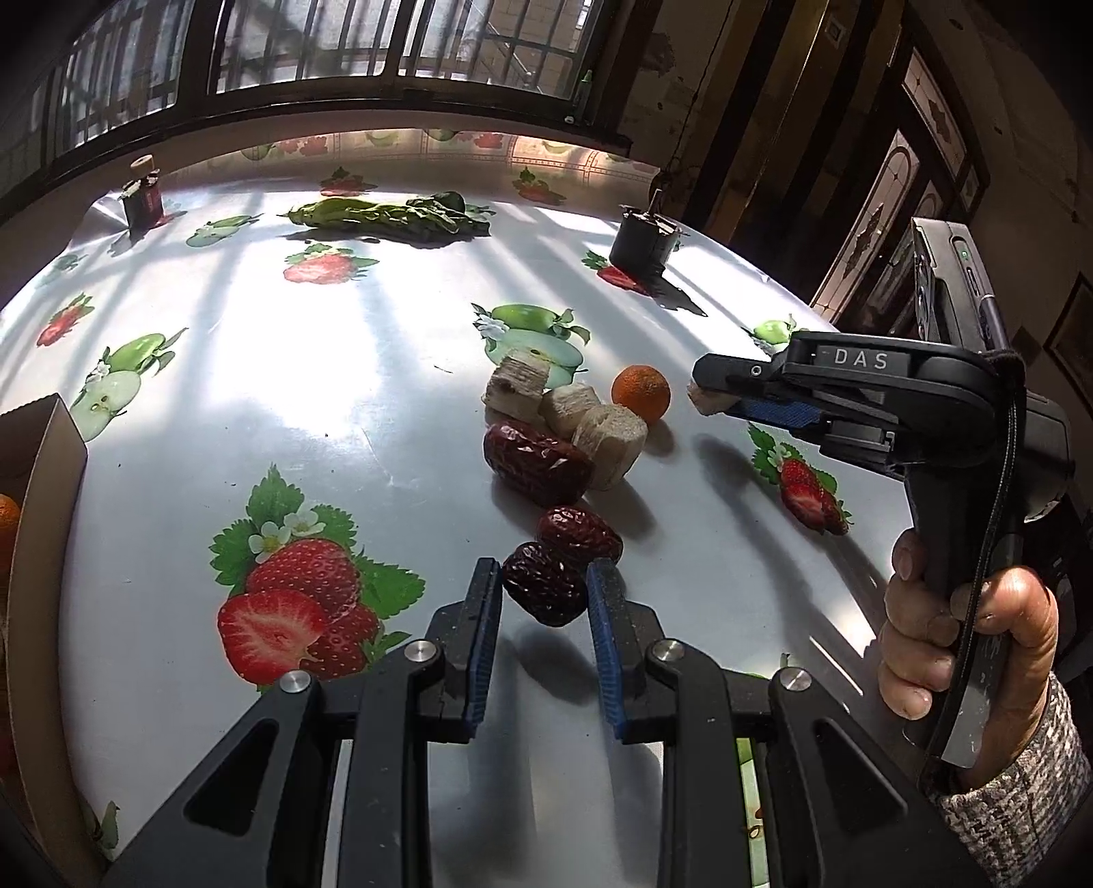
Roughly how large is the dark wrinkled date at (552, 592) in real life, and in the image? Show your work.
Actual size ≈ 2.8 cm
Endpoints: (511, 554), (578, 616)
Size in the image = √((578 - 511)² + (616 - 554)²) = 91 px
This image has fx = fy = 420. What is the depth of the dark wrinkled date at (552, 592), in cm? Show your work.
Depth = focal length × actual size / size in the image = 420 × 2.8 / 91 = 12.9 cm
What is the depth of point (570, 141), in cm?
101.1
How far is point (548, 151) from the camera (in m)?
0.49
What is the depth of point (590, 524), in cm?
14.7
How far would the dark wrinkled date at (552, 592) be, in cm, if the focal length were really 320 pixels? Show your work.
Depth = focal length × actual size / size in the image = 320 × 2.8 / 91 = 9.8 cm
